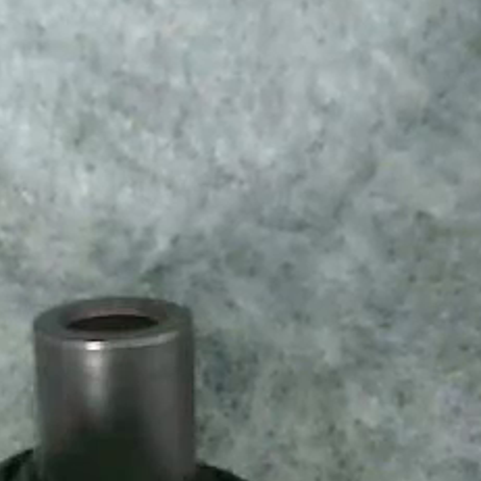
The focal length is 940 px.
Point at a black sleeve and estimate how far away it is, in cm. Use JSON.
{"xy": [115, 436], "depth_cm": 10.4}
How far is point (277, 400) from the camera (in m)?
0.127
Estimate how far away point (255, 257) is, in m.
0.124
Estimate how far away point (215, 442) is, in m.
0.128
